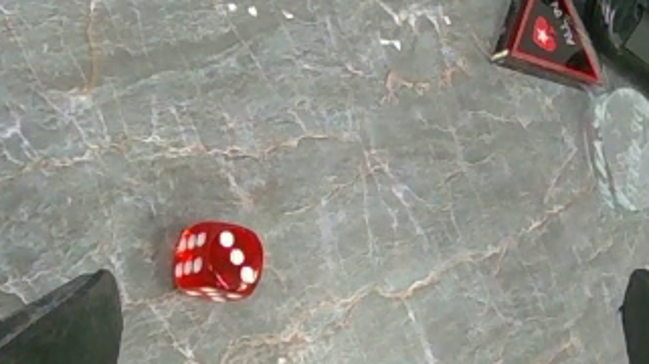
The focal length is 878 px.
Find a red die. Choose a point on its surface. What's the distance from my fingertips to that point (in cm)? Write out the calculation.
Where the fingertips would meet: at (370, 290), depth ≈ 14.9 cm
Red die: at (219, 262), depth ≈ 22.3 cm
Forward = object depth − fingertip depth = 22.3 − 14.9 = 7.4 cm
Right of the fingertips ≈ -3.9 cm
Down from the fingertips ≈ 0.2 cm
Total distance = √(forward² + right² + down²) = √(7.4² + (-3.9)² + 0.2²) = 8.4 cm
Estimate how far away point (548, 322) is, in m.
0.334
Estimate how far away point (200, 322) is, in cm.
23.3
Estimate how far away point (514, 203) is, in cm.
33.5
